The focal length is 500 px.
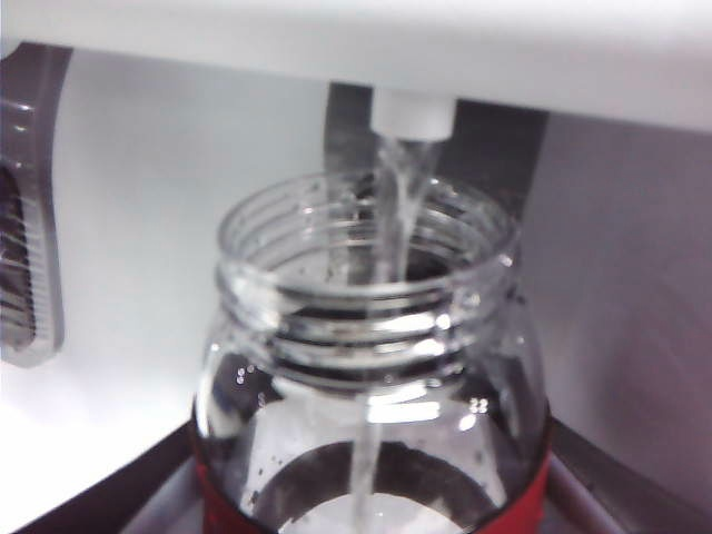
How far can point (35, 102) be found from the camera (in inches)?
4.51

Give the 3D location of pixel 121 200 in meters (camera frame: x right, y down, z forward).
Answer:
(-0.063, -0.017, 0.134)

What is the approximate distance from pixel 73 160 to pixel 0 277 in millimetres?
38

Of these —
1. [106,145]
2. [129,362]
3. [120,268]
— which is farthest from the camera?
[129,362]

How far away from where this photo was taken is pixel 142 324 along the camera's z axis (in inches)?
6.84

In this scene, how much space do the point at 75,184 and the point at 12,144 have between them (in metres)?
0.016

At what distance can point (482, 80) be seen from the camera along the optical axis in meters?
0.063

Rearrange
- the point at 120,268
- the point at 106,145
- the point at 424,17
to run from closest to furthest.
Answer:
the point at 424,17
the point at 106,145
the point at 120,268

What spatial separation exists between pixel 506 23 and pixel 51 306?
0.436 feet

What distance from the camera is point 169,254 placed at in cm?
14.5

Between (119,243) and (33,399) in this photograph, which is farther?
(33,399)

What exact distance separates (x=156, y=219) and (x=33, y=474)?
0.177 metres

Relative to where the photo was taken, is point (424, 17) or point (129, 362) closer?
point (424, 17)

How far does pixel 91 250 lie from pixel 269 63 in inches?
4.13

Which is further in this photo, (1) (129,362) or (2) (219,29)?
(1) (129,362)

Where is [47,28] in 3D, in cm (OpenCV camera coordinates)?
(-4.7, -3.5, 7.5)

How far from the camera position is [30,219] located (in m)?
0.126

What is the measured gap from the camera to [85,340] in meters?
0.193

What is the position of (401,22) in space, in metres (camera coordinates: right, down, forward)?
(0.005, -0.030, 0.062)

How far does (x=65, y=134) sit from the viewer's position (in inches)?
4.93

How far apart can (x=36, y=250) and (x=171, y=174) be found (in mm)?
40

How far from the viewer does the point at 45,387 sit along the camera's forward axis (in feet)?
0.730

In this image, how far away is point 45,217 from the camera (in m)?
0.127
